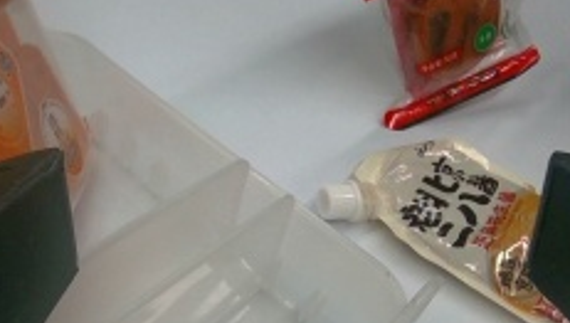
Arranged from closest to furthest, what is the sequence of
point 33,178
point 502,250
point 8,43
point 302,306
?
point 33,178 < point 8,43 < point 302,306 < point 502,250

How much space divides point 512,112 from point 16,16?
11.88 inches

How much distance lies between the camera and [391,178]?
28.6cm

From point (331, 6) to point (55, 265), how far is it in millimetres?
385

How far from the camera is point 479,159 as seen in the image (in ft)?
1.015

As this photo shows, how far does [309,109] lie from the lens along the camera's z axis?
0.338 m

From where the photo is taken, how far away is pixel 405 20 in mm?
327

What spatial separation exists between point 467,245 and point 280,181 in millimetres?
100

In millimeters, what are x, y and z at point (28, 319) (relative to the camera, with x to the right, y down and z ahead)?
(-39, 24, 78)

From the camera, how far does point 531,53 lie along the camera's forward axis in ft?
1.209

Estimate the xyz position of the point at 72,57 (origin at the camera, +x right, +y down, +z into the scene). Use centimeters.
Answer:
(-10.7, -5.2, 27.0)

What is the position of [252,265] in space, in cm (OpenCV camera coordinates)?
(-1.3, 4.1, 21.1)

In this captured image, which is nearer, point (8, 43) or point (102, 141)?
point (8, 43)

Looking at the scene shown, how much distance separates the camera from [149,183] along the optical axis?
27.1 centimetres

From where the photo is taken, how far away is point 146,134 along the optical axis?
255mm

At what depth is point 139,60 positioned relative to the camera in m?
0.351

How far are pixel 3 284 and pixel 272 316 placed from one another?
16.9 cm

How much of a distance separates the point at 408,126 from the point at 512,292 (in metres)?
0.127

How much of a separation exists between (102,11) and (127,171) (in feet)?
0.545

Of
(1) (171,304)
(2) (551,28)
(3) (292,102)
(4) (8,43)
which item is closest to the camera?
(1) (171,304)

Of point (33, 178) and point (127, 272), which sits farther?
point (127, 272)

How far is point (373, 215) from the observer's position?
0.268m

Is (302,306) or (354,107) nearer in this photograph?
(302,306)
